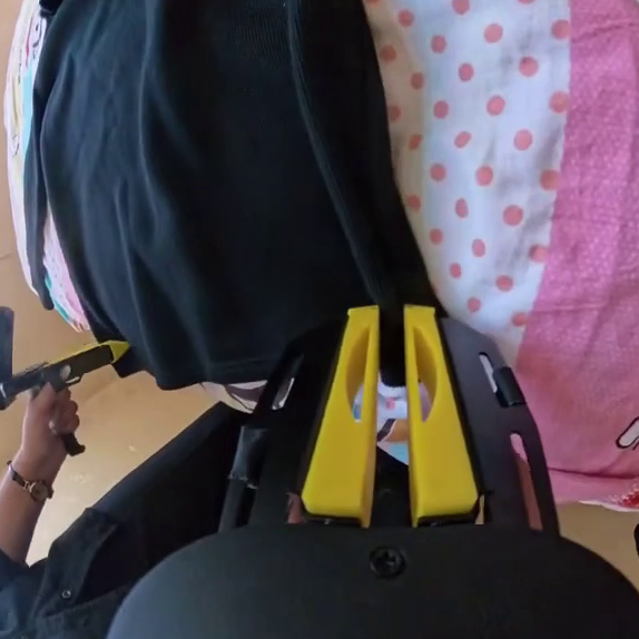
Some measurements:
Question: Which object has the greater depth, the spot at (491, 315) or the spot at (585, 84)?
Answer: the spot at (491, 315)

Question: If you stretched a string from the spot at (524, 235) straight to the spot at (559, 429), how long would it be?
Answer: 8.9 centimetres

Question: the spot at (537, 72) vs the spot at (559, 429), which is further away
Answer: the spot at (559, 429)

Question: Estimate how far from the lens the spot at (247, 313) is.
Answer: 18.4 centimetres

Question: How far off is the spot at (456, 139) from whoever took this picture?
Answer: 9.7 centimetres

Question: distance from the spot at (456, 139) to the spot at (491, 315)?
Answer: 7.1 centimetres

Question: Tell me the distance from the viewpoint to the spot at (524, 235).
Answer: 9.4 centimetres

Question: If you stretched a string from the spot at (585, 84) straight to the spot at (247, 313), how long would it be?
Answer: 19.3 centimetres

